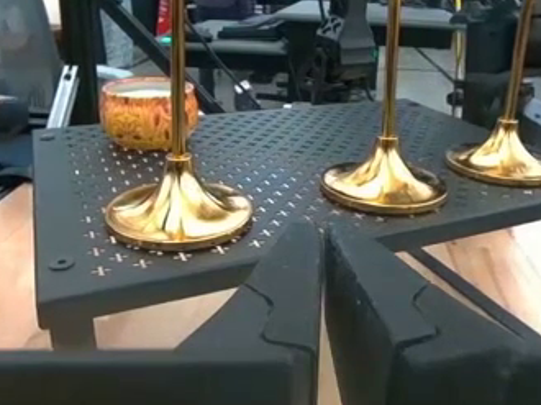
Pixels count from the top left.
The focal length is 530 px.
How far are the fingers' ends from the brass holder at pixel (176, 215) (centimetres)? 12.9 centimeters
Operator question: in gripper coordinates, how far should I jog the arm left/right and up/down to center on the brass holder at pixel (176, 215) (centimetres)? left by 5.2 centimeters, down by 5.0 centimeters
